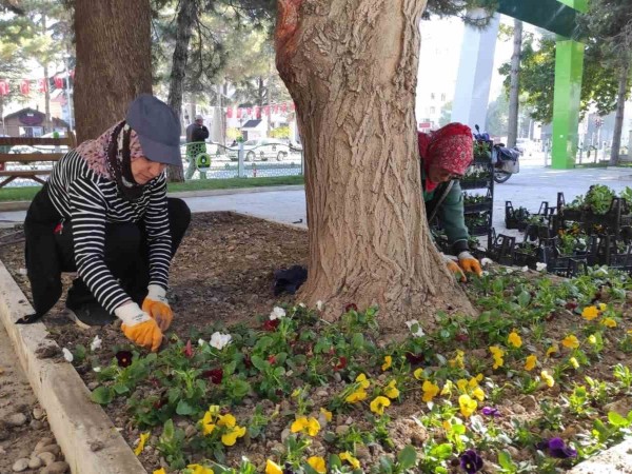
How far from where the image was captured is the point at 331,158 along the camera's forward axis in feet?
9.31

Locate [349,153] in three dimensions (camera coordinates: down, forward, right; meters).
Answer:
(-0.38, 2.79, 0.15)

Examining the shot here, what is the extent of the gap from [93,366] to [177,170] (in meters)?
12.3

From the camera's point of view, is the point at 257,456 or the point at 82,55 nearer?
the point at 257,456

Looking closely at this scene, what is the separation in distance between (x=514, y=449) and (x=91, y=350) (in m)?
1.73

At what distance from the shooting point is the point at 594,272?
11.5 ft

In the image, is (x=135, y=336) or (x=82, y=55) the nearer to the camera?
(x=135, y=336)

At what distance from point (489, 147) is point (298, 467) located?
19.5 ft

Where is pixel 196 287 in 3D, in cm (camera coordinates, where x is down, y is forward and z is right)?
(32, 394, -76)

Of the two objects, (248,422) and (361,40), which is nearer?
(248,422)

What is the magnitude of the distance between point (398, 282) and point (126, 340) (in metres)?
1.26

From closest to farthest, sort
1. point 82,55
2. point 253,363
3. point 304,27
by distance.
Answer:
1. point 253,363
2. point 304,27
3. point 82,55

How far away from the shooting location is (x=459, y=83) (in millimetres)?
21047

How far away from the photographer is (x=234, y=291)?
3781 mm

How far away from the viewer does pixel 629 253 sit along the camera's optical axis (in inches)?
177

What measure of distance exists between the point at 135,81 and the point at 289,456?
4.96 meters

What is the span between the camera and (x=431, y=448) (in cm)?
172

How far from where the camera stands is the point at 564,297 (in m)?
3.06

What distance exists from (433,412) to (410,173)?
130 centimetres

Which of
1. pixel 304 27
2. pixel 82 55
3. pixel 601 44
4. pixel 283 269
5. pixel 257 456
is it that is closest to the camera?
pixel 257 456

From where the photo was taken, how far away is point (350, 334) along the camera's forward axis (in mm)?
2555

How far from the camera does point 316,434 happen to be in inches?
70.8

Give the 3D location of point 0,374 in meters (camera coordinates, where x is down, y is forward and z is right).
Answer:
(0.63, 2.84, -1.45)
